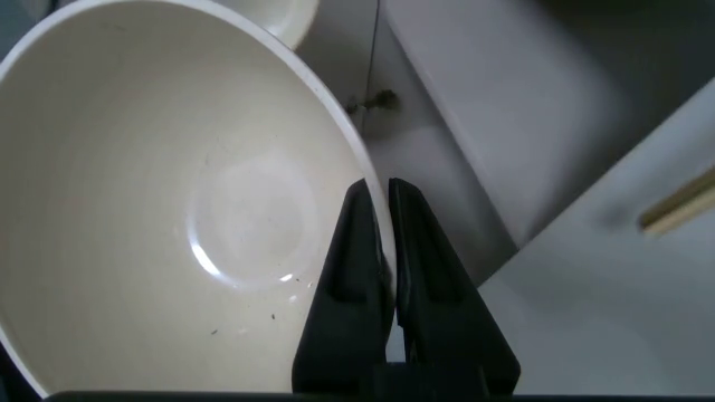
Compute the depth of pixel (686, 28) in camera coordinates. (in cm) ~45.8 cm
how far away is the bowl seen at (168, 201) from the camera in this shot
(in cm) ~16.1 cm
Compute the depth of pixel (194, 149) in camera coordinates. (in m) ~0.156 m
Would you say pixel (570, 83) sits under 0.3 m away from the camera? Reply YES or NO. NO
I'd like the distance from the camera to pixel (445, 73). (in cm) ~42.9 cm
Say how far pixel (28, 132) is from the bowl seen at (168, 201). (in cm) ~5.3 cm
